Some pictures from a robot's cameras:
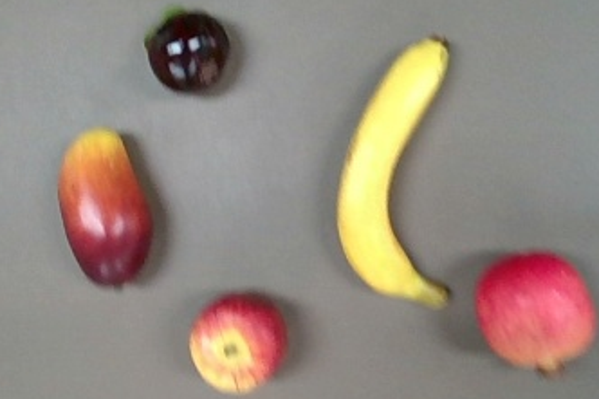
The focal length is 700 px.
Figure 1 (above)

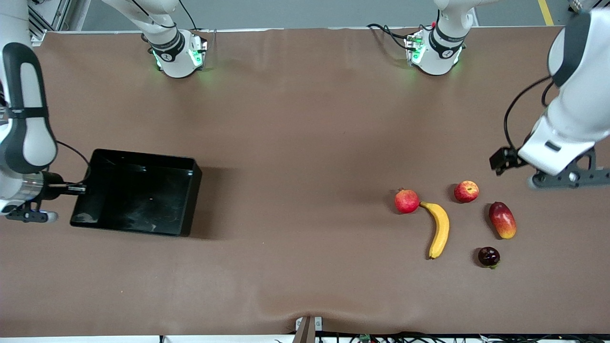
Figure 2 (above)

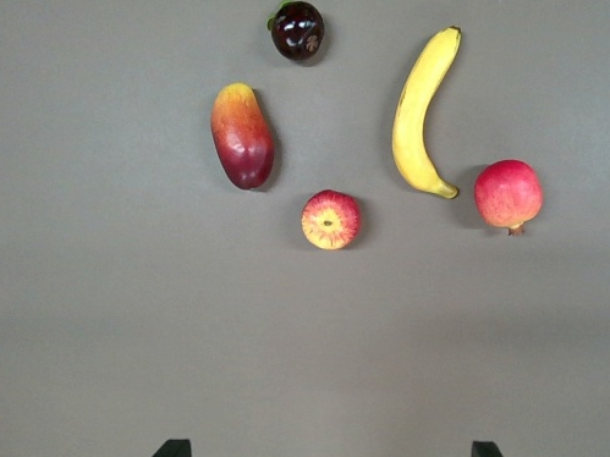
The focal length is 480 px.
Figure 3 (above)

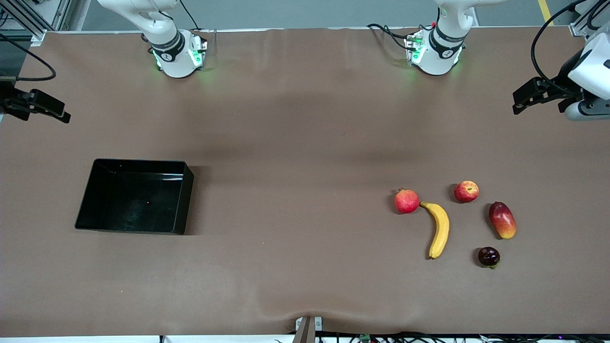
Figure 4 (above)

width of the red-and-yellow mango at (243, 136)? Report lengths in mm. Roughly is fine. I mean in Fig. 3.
The estimated width of the red-and-yellow mango at (243, 136) is 68 mm.
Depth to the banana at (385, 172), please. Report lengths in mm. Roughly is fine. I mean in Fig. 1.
From where the picture was taken, the banana at (385, 172) is about 497 mm away.
